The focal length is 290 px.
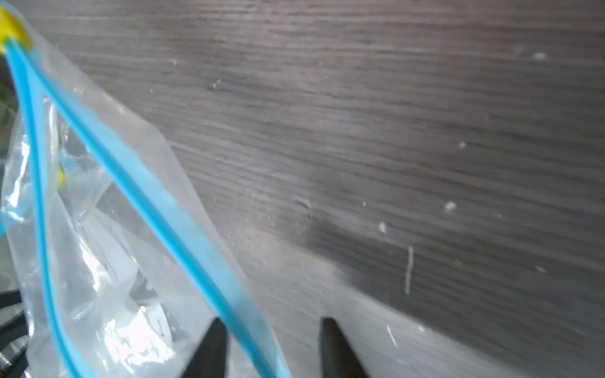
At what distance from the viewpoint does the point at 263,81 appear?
9.9 centimetres

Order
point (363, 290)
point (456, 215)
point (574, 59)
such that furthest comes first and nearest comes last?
point (363, 290) > point (456, 215) > point (574, 59)

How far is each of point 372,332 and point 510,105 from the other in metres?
0.083

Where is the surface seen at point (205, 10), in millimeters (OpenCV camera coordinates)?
(-36, -61, 99)

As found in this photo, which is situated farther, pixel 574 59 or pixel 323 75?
pixel 323 75

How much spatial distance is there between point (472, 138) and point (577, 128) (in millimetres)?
20

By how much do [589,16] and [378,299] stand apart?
3.55 inches

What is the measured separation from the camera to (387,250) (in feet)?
0.331

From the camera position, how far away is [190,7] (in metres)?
0.101

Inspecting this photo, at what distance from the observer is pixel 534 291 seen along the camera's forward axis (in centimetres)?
8.6

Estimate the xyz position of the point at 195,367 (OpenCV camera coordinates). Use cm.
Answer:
(-2.7, 4.1, 7.2)

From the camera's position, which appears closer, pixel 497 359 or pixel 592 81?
pixel 592 81

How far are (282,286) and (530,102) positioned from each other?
0.335ft

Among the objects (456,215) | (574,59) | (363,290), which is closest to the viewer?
(574,59)

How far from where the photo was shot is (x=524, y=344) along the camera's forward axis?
0.299ft

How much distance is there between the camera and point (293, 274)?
122 mm

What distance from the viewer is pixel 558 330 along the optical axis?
86mm

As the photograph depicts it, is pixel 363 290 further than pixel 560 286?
Yes

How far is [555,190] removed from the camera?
7.7 centimetres

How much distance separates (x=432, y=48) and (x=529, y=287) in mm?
67

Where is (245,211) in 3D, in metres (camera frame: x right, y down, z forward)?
(-0.025, 0.009, 0.122)

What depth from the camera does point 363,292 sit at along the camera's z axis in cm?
11.0

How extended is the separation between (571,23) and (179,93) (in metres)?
0.122
